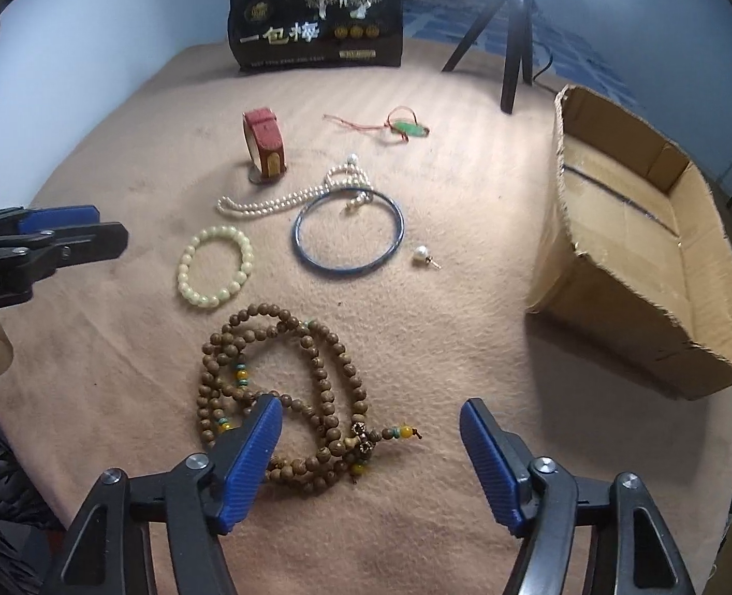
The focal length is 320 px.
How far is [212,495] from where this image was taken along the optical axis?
59mm

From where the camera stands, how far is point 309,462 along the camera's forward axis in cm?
12.7

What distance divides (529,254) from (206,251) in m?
0.219

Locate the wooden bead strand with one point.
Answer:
(283, 364)

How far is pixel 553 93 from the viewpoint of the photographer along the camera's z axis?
33.2cm

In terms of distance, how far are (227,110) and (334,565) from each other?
429 mm

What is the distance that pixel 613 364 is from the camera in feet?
0.503

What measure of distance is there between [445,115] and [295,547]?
0.362m

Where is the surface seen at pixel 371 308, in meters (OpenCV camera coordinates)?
(0.003, 0.006, 0.177)

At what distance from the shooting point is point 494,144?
252mm

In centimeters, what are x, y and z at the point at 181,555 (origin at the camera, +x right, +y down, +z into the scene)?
(-3.5, 4.8, 3.7)

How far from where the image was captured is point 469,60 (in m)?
0.369

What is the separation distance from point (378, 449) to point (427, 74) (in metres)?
0.417

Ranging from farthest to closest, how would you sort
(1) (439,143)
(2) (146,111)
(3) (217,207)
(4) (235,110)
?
1. (2) (146,111)
2. (4) (235,110)
3. (1) (439,143)
4. (3) (217,207)

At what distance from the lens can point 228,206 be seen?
0.220m

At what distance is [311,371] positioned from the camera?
16.2 centimetres

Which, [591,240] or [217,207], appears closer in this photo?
[591,240]
